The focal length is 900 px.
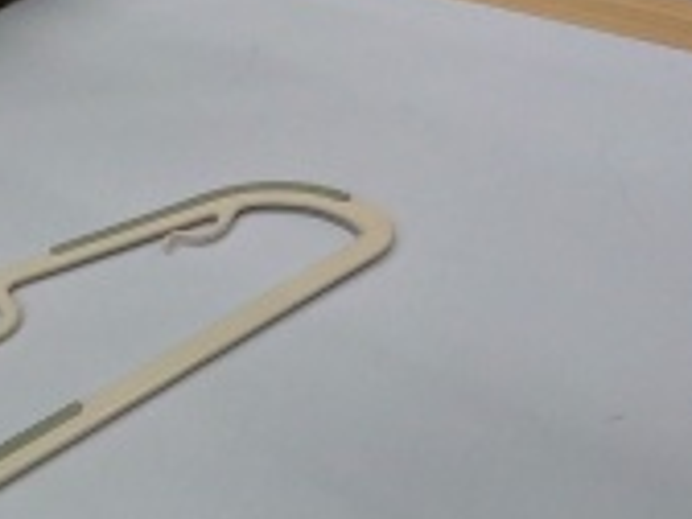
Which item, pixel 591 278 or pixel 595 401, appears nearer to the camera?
pixel 595 401

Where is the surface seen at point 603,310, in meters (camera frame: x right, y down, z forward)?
(0.085, 0.016, 0.314)

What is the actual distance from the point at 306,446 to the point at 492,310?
83 mm

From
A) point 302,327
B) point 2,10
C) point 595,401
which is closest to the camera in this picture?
point 595,401

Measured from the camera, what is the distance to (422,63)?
43.6 cm

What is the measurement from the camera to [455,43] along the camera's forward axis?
450mm

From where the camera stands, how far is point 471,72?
43.0cm

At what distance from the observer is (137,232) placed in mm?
345

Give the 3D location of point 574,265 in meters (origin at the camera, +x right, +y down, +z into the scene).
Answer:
(0.080, 0.001, 0.330)

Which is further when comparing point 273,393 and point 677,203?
point 677,203

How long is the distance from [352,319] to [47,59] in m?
0.25

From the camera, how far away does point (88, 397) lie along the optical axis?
289 mm

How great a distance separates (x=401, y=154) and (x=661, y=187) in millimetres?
102

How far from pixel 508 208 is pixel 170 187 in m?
0.14

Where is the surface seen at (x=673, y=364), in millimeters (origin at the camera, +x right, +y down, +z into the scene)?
(101, 32, 296)

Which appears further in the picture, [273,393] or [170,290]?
[170,290]

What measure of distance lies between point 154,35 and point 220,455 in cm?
27.5

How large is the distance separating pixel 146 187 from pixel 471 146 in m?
0.14

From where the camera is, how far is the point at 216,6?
49.4 cm

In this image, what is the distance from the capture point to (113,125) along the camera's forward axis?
40.7 cm

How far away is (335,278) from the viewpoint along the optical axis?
12.81 inches

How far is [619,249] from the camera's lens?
13.22 inches

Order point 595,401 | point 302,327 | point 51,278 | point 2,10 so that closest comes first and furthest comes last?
point 595,401 < point 302,327 < point 51,278 < point 2,10
